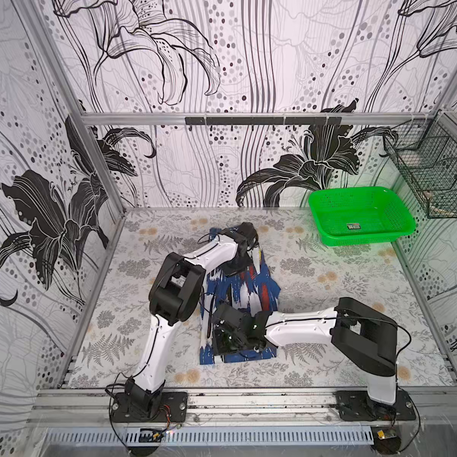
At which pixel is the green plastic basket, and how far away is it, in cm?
(340, 219), 118.5 cm
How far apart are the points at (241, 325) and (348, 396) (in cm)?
38.7
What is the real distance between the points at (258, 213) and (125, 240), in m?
0.57
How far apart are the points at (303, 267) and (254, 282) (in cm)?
20.3
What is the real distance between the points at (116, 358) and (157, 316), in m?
0.37
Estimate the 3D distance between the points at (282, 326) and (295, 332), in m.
0.04
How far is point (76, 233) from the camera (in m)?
0.95
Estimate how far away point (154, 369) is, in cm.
62.5
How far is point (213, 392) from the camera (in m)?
0.79
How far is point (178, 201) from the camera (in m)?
1.25
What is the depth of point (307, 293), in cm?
97.4
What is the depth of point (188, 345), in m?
0.86
